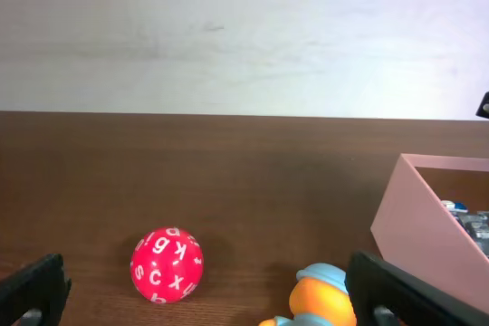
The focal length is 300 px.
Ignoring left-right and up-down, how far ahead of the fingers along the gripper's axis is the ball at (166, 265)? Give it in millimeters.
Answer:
roughly 105 mm
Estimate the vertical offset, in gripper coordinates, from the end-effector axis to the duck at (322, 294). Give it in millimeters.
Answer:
115 mm down
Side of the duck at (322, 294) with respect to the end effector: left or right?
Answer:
right
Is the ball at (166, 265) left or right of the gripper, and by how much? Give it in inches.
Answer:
1.4 in left
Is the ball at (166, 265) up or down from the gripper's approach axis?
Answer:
down
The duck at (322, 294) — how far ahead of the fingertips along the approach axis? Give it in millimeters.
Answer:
roughly 85 mm
